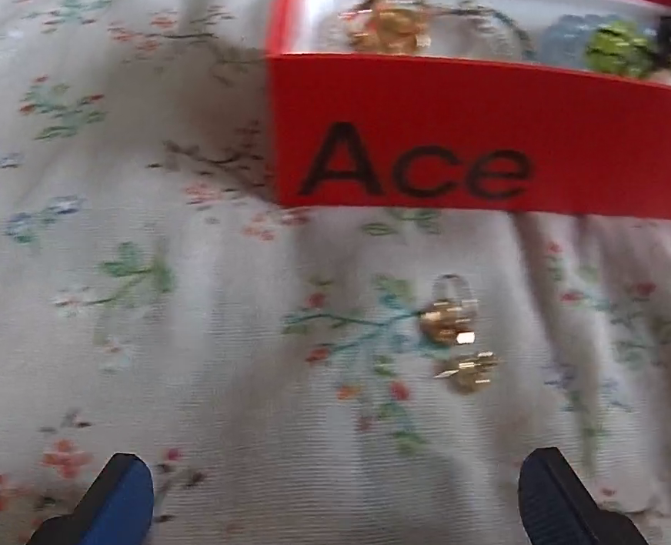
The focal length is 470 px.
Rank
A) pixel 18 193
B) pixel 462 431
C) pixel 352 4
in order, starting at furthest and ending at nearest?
1. pixel 352 4
2. pixel 18 193
3. pixel 462 431

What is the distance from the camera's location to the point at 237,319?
0.150 metres

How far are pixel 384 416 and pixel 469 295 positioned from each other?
0.047 metres

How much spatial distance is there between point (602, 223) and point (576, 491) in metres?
0.120

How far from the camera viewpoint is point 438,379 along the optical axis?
14.3cm

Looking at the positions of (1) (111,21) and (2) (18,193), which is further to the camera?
(1) (111,21)

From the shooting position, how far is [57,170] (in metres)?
0.174

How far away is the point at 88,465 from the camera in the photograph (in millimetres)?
120

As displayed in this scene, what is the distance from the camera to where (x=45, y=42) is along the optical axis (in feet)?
0.739

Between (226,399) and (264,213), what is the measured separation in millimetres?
63

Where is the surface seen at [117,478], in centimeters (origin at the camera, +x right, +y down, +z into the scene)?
(-4.0, 3.8, 9.4)

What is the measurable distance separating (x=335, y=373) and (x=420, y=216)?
6.3 cm

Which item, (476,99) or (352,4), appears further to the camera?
(352,4)

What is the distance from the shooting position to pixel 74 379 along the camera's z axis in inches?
5.22

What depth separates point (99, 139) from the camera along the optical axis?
18.4cm

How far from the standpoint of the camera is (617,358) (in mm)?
150

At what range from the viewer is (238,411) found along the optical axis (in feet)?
0.439

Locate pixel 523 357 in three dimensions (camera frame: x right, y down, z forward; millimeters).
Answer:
(52, 23, 149)

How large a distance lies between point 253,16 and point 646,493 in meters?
0.243

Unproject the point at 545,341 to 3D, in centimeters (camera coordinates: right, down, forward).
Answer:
(6.0, 1.9, 15.3)

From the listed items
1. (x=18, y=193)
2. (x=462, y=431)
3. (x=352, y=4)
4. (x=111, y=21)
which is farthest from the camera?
(x=111, y=21)

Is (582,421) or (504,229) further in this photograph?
(504,229)

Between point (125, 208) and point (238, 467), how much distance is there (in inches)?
3.45
